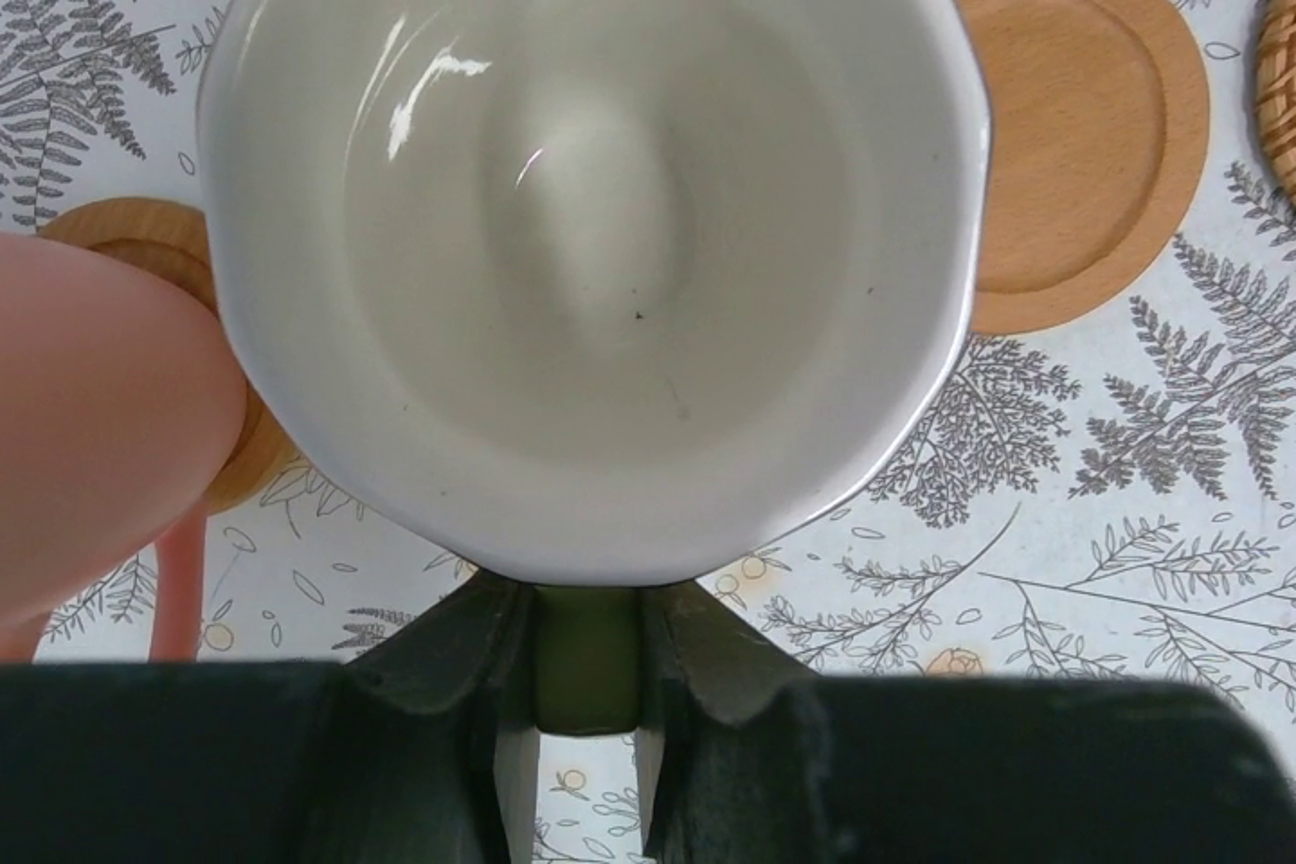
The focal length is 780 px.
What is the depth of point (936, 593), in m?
0.219
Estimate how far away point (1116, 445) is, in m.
0.207
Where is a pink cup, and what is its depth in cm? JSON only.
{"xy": [42, 386], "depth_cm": 12.9}
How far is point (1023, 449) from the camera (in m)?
0.209
